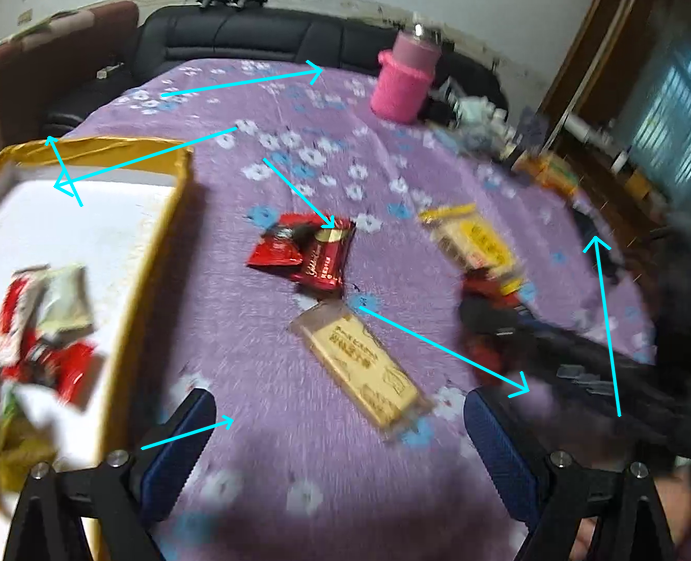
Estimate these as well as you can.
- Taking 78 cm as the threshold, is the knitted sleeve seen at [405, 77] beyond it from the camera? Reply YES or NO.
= NO.
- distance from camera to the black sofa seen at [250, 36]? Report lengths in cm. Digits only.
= 100.6
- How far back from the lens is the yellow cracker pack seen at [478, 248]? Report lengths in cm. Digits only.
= 25.8
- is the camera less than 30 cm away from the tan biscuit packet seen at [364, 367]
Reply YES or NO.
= YES.
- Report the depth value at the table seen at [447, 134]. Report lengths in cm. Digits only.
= 46.3
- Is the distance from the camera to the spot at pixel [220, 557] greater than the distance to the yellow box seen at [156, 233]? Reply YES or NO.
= NO.
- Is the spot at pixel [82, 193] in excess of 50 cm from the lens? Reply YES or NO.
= NO.
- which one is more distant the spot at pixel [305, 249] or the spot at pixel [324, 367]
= spot at pixel [305, 249]
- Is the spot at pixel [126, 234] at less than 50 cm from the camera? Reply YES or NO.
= YES.
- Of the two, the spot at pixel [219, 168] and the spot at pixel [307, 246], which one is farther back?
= spot at pixel [219, 168]
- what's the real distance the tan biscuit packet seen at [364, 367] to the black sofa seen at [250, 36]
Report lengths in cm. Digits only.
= 142.4
